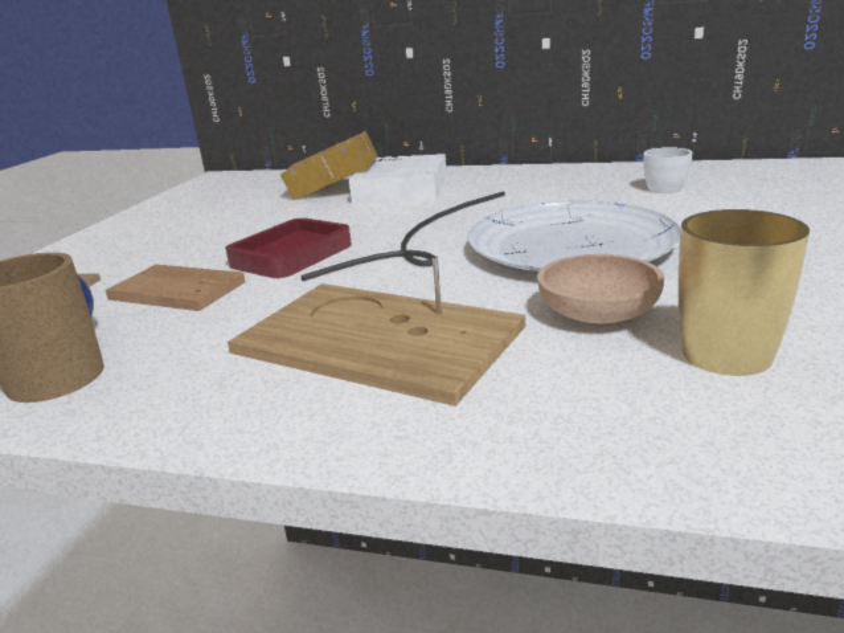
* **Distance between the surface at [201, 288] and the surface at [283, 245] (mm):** 111 millimetres
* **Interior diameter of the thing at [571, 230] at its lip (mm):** 178 millimetres
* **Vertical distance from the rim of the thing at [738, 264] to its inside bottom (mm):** 78 millimetres
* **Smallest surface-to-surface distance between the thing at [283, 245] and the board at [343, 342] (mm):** 57 millimetres
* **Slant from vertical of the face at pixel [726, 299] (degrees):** 3 deg
